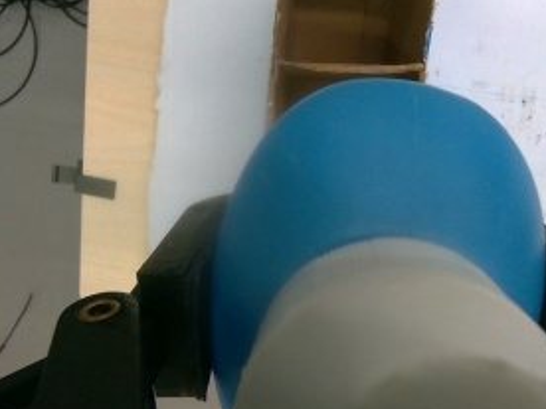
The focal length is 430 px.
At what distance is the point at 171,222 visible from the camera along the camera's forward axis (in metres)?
0.463

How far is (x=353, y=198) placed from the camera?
67 mm

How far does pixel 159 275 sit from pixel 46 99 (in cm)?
112.8

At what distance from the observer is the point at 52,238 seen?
3.647 feet

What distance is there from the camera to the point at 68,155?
1067mm

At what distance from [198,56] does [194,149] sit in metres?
0.093

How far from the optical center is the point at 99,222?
481 mm

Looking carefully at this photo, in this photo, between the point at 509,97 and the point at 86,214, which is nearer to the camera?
the point at 509,97

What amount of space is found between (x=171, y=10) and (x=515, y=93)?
1.165 feet

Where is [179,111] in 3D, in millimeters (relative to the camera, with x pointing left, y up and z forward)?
(94, 95, 442)

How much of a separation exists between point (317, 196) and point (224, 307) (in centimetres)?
2.7

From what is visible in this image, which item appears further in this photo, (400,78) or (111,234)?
(111,234)

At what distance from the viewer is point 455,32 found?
1.343 feet

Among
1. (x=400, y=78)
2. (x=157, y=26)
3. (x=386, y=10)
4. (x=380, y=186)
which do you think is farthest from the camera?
(x=157, y=26)

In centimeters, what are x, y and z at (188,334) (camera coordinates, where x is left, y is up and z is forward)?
(1.4, -2.2, 7.5)

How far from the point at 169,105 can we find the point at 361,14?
0.211 meters

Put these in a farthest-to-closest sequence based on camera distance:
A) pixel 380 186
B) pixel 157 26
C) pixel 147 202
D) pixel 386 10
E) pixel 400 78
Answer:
pixel 147 202 → pixel 157 26 → pixel 386 10 → pixel 400 78 → pixel 380 186

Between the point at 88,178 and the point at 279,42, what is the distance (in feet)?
0.921

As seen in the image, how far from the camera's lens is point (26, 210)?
1103 millimetres

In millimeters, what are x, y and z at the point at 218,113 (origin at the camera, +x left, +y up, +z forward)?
(54, 92, 438)

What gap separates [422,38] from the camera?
10.76 inches

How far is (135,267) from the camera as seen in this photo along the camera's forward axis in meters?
0.489
